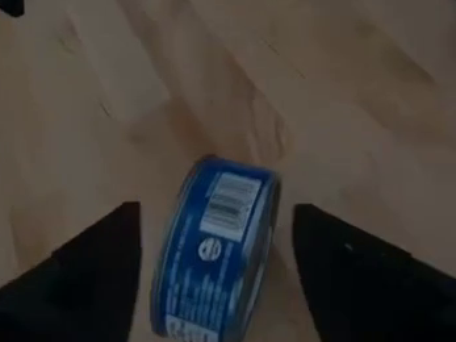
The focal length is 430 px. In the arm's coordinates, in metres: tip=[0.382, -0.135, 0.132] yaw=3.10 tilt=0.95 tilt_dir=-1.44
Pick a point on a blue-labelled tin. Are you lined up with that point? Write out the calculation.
Blue-labelled tin: at (213, 258)
Where the gripper would land if it went straight down: (243, 271)
Error right in the image ≈ -0.009 m
Error up in the image ≈ 0.005 m
Image right, in the arm's axes = (cos(yaw), sin(yaw)) = (cos(3.10), sin(3.10)) = (-0.999, 0.042)
Image up, in the arm's axes = (-sin(yaw), cos(yaw)) = (-0.042, -0.999)
Move = error right · image right + error up · image up = -0.009 · (-0.999, 0.042) + 0.005 · (-0.042, -0.999) = (0.009, -0.005) m
New position = tip + move = (0.382, -0.135) + (0.009, -0.005) = (0.391, -0.140) m
Length of the move = √(0.009² + (-0.005)²) = 0.010 m
Lined up (within 0.02 m)? 0.010 < 0.02, so yes
